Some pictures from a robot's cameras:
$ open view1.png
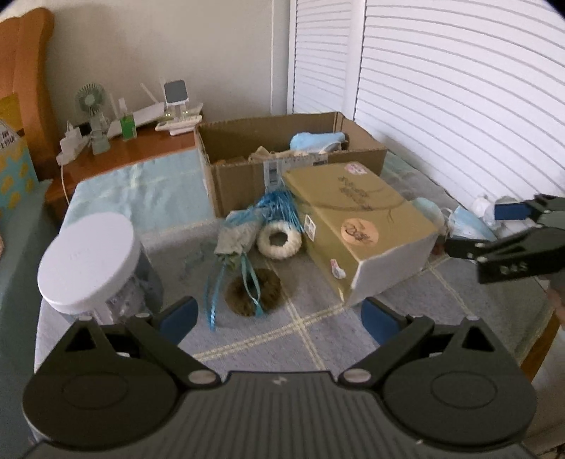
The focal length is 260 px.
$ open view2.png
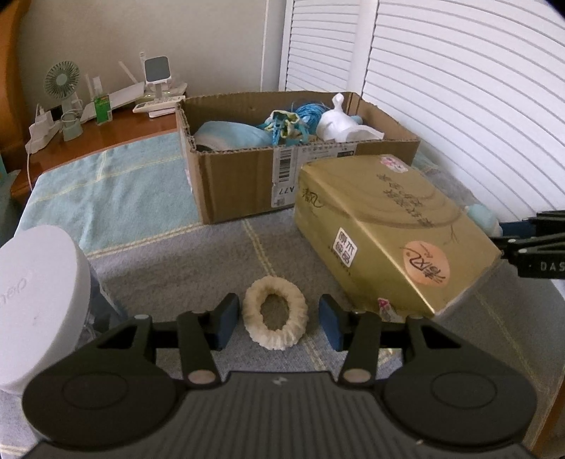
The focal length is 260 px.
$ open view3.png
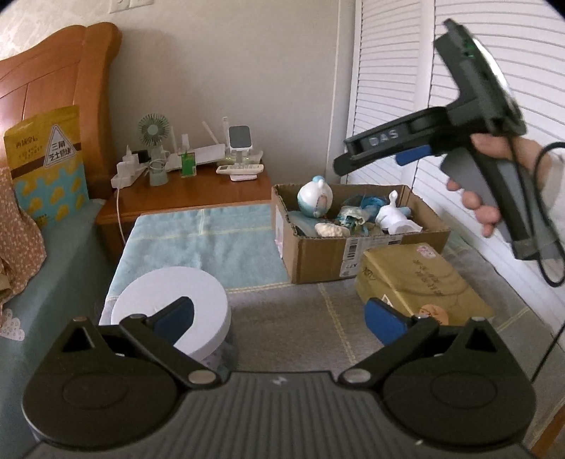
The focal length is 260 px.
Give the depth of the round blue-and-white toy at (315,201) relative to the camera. 32.8 cm
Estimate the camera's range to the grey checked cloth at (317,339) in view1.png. 18.6 cm
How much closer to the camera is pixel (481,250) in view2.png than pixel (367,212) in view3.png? 21.4 cm
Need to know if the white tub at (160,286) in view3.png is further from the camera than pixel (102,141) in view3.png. no
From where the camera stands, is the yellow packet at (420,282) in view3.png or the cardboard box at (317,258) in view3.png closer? the yellow packet
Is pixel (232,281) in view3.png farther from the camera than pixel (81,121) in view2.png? no
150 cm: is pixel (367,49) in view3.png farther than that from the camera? no
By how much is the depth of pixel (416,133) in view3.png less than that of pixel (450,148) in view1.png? 19.0 cm
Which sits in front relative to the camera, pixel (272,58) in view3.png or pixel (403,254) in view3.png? pixel (403,254) in view3.png
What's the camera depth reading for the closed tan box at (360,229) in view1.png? 18.7 cm
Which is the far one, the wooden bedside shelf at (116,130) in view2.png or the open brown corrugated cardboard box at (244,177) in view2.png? the wooden bedside shelf
